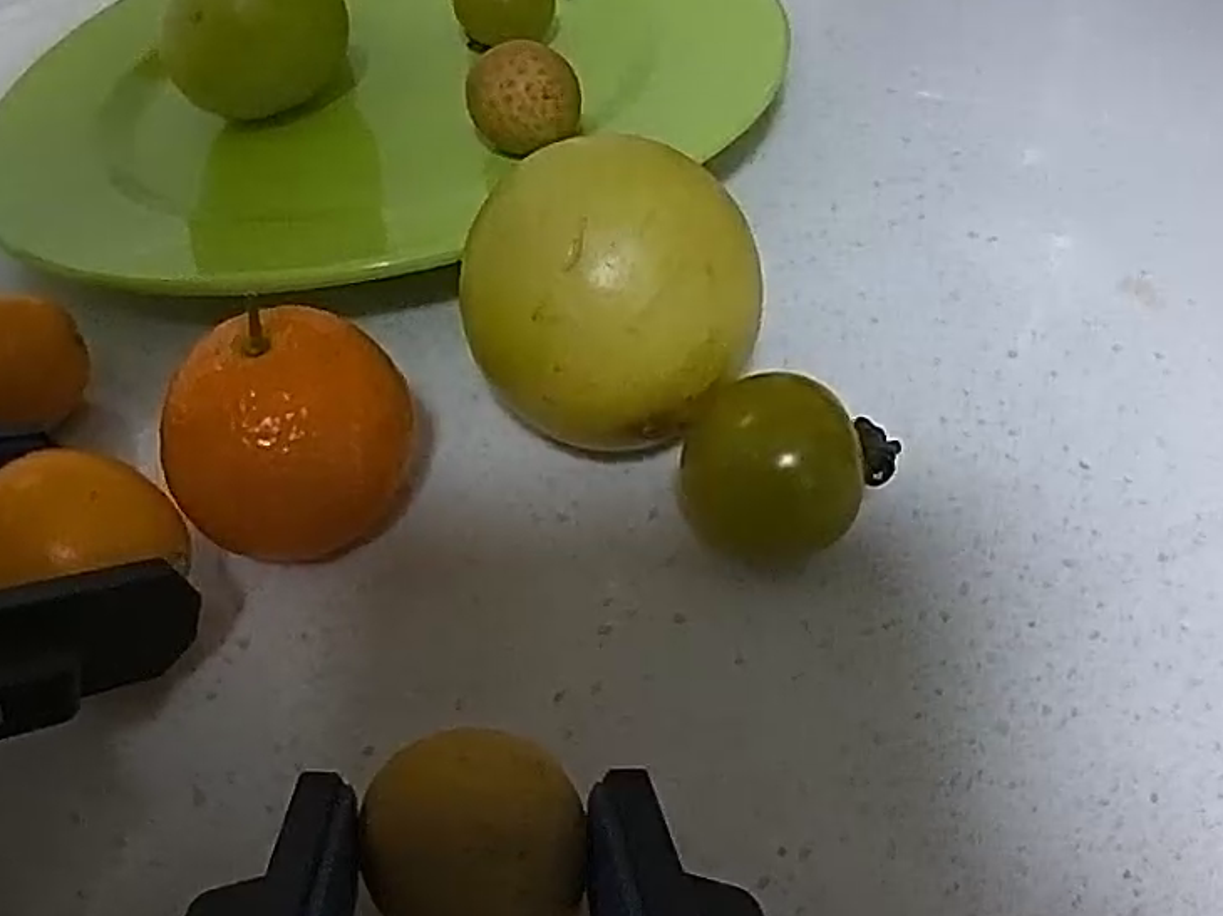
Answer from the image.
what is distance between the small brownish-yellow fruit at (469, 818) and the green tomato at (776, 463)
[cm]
6.7 cm
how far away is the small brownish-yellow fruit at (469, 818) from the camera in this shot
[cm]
11.0 cm
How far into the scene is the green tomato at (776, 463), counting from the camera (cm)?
14.1 cm
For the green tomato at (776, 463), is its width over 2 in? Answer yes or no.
No
